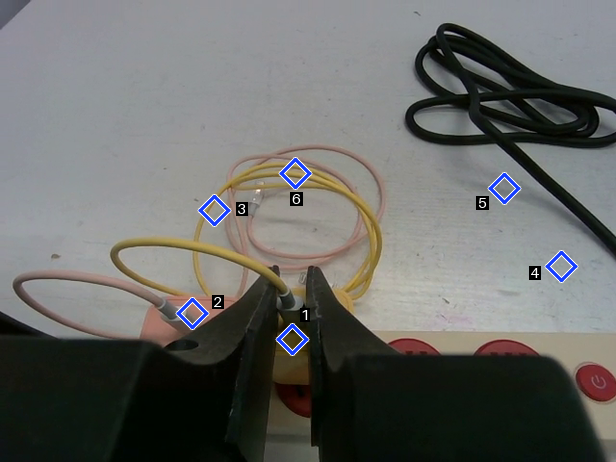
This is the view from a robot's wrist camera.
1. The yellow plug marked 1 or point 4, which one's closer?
the yellow plug marked 1
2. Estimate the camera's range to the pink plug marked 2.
approximately 6.0 in
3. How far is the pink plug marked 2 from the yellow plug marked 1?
approximately 1.7 in
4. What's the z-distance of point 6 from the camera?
approximately 10.5 in
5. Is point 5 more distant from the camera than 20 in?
no
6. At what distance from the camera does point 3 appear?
approximately 10.2 in
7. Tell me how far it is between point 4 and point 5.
approximately 2.4 in
